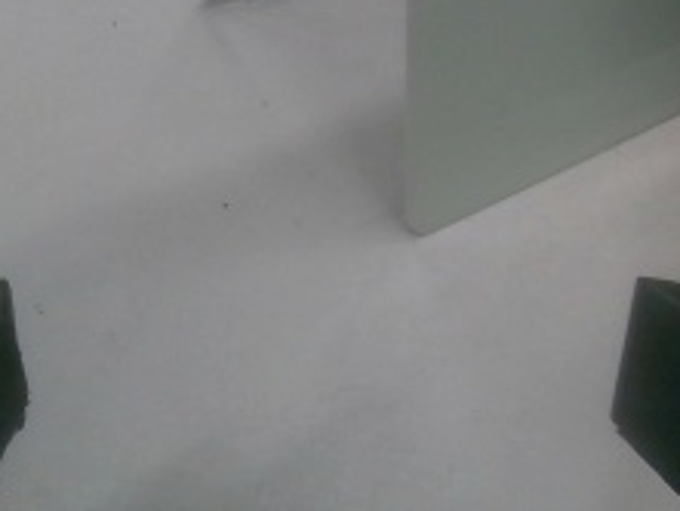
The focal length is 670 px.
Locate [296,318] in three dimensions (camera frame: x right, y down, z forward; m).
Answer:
(-0.011, 0.015, 0.163)

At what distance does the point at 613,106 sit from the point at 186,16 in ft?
0.525

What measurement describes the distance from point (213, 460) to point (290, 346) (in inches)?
1.35

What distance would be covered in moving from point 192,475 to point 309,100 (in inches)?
5.63

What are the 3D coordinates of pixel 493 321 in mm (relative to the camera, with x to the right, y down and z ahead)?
(39, 17, 178)

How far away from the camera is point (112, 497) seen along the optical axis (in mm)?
122

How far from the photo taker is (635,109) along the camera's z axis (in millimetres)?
247

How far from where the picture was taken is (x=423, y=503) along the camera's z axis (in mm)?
138

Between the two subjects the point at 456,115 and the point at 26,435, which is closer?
the point at 26,435

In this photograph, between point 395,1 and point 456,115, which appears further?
point 395,1

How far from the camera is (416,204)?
18.7 centimetres

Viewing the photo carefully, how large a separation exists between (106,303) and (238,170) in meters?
0.064

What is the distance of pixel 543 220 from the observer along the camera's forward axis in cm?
21.1

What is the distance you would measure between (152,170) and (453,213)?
0.291 feet

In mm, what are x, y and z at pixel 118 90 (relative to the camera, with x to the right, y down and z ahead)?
(-75, -55, 217)

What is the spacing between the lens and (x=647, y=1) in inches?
8.89

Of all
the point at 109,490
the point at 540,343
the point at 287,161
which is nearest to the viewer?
the point at 109,490

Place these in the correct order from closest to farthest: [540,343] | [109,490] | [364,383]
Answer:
[109,490] → [364,383] → [540,343]

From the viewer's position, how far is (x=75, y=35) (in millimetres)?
237

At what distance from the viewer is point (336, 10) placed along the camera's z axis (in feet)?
0.925

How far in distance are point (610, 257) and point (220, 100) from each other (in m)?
0.131

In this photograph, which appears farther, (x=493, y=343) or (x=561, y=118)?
(x=561, y=118)

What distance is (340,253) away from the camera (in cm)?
18.2
